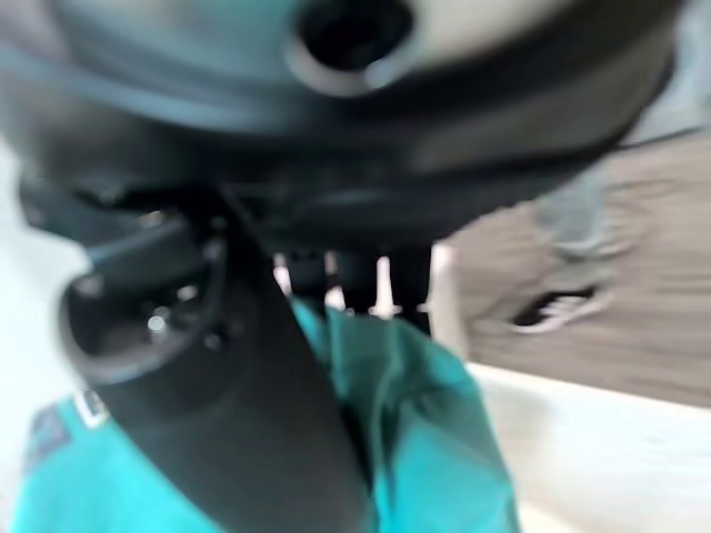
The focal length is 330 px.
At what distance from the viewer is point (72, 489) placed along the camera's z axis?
0.470ft

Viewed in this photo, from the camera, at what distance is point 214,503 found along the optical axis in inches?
2.85

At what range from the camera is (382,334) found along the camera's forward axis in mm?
115

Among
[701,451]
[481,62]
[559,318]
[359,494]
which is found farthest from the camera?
[559,318]

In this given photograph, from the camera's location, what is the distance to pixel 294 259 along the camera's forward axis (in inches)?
4.91

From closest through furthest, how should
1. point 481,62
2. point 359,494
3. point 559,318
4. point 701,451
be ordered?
point 481,62 → point 359,494 → point 701,451 → point 559,318

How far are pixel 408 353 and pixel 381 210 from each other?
6.4cm

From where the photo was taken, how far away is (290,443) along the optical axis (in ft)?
0.238

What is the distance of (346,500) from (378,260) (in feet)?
0.258

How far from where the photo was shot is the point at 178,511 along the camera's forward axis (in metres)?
0.134

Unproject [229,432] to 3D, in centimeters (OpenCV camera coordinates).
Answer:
(-2.4, 2.9, 6.3)

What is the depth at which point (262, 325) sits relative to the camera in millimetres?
65

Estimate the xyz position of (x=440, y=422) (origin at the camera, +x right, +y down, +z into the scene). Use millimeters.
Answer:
(27, 46, 107)

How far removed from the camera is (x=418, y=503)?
3.78 inches

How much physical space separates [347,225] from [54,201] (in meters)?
0.050

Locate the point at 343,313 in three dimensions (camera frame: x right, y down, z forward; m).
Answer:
(-0.004, 0.013, 0.123)

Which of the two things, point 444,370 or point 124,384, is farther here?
point 444,370

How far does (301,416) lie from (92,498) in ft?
0.445

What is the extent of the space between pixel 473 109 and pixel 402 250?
2.87 inches

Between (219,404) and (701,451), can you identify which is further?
(701,451)

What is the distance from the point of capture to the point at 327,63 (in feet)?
0.163

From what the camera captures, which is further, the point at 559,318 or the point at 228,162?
the point at 559,318
